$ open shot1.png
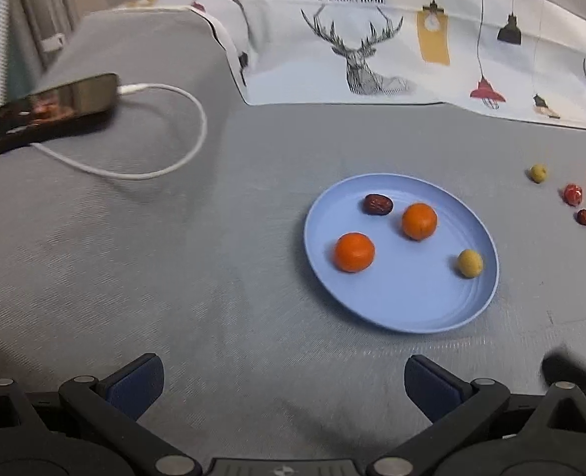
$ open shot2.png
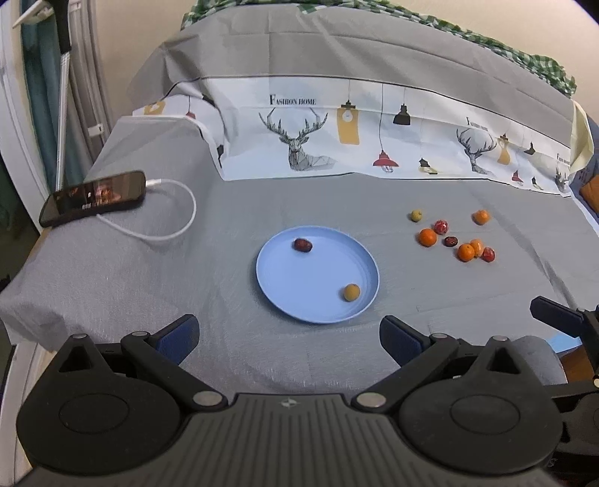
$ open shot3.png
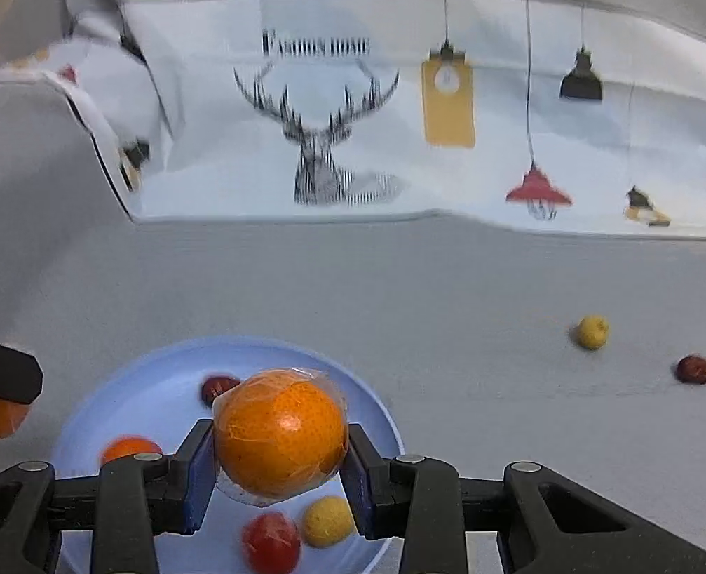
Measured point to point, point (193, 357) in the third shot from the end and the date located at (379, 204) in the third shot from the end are 0.254 metres apart.
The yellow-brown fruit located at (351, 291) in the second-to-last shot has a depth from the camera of 0.425 metres.
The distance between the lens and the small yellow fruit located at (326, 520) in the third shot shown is 0.248 metres.
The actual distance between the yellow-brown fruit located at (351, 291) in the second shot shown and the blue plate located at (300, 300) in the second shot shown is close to 0.081 metres.
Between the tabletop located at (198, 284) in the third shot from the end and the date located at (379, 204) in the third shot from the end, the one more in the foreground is the tabletop.
